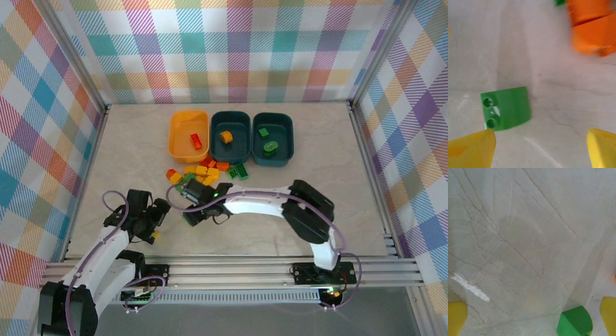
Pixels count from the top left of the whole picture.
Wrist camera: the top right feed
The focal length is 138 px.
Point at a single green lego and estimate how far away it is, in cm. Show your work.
Pixel: (505, 108)
Edges: (503, 89), (509, 128)
Size in pixels = sqrt((509 - 503)**2 + (128 - 89)**2) = 39 px
Actual size ~ 3.1 cm
Depth = focal length * actual size / size in pixels = 138 * 3.1 / 39 = 11.0 cm
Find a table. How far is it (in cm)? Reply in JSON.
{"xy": [575, 90], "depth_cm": 12.5}
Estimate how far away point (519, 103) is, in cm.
11.9
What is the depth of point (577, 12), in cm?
9.3
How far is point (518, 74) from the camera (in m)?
0.133
